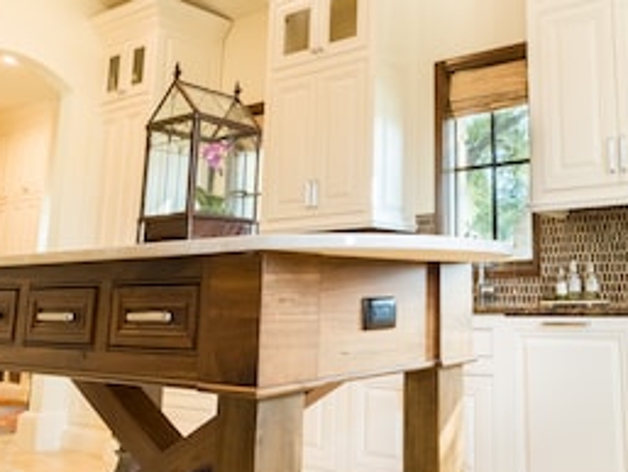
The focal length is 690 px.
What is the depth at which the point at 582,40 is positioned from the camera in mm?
2776

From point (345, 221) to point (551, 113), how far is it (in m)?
1.26

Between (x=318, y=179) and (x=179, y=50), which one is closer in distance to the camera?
(x=318, y=179)

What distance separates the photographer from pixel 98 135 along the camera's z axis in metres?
5.27

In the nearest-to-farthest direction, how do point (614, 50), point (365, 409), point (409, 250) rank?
1. point (409, 250)
2. point (614, 50)
3. point (365, 409)

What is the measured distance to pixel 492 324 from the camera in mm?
2778

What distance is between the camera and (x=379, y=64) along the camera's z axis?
3615mm

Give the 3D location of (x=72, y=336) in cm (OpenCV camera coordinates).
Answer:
(-52, 21, 176)

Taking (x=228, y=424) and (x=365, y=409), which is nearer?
(x=228, y=424)

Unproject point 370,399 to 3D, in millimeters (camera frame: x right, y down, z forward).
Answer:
(280, 725, 3203)

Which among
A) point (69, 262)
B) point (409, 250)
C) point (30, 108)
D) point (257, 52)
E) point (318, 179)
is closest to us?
point (409, 250)

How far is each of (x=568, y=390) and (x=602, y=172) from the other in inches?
35.2

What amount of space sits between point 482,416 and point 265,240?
181 centimetres

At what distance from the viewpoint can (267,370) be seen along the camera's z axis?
1321mm

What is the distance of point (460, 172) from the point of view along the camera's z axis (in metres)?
3.73

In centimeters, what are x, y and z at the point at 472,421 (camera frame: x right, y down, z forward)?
(66, 76, 283)

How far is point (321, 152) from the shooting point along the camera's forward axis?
385 cm

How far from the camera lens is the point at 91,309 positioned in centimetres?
171

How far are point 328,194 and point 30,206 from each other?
4161mm

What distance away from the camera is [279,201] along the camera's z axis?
4.04 meters

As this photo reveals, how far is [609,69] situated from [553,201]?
2.03ft

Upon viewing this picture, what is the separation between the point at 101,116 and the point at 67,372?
3.85 meters

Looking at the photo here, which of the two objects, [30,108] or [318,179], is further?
[30,108]
